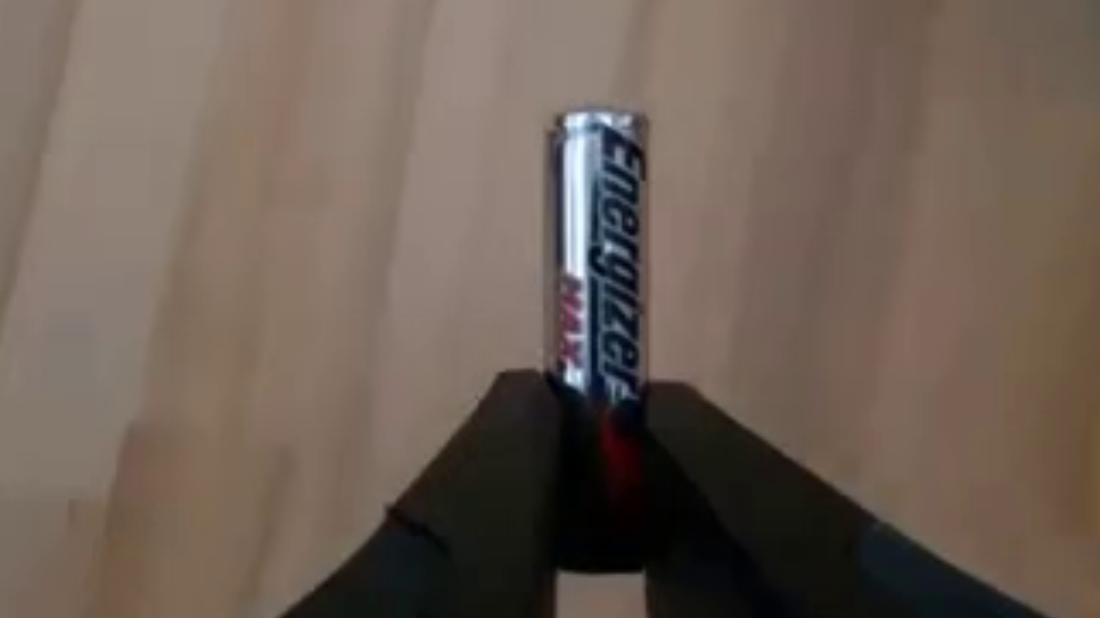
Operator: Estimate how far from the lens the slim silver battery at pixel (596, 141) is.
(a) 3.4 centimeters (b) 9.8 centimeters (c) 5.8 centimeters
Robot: (b)
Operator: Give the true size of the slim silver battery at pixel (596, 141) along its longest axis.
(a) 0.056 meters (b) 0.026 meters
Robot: (b)
